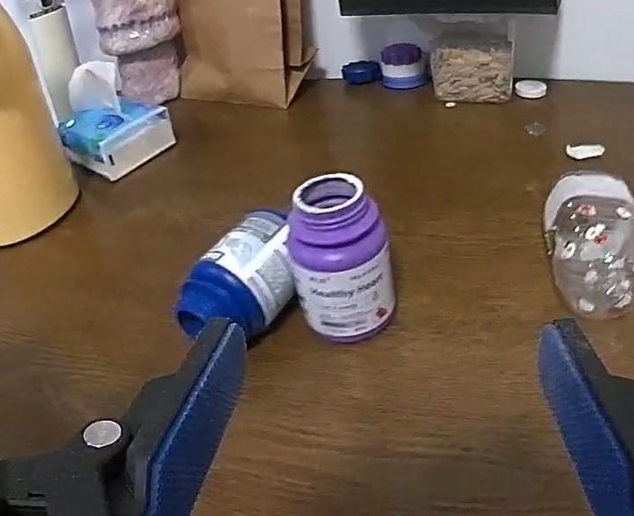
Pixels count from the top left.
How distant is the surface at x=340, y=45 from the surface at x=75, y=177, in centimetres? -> 40.8 cm
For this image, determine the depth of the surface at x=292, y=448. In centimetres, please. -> 29.9 cm
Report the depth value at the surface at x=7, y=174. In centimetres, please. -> 48.2 cm
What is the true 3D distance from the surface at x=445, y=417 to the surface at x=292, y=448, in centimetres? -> 9.0 cm
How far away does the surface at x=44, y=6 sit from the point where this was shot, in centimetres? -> 62.5 cm
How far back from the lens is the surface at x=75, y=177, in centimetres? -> 58.2 cm
